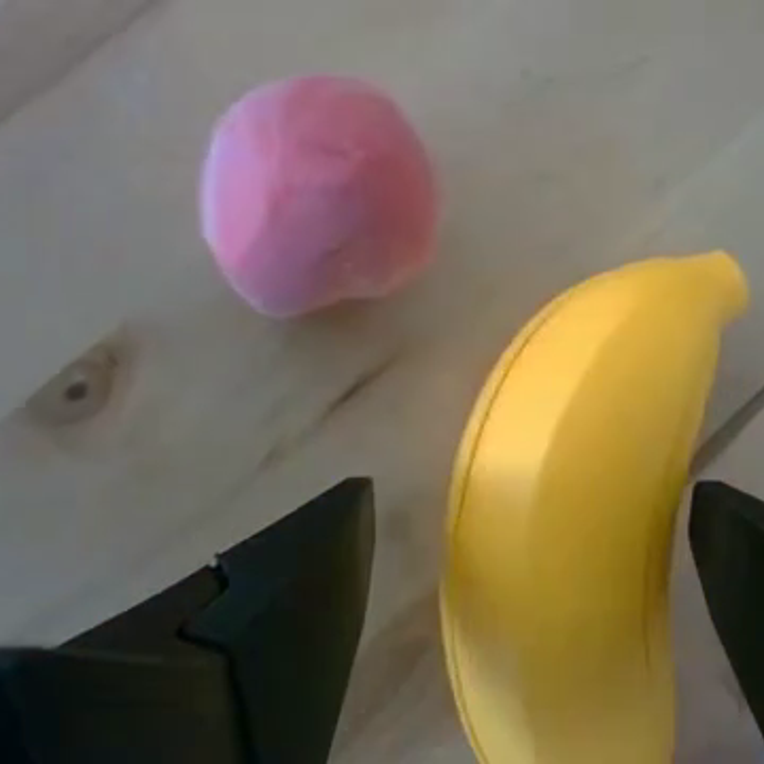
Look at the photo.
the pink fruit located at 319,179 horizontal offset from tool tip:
left: 3 centimeters
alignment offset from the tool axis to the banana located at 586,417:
right: 1 centimeter, up: 2 centimeters
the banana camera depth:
10 centimeters
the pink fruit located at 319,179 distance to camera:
9 centimeters
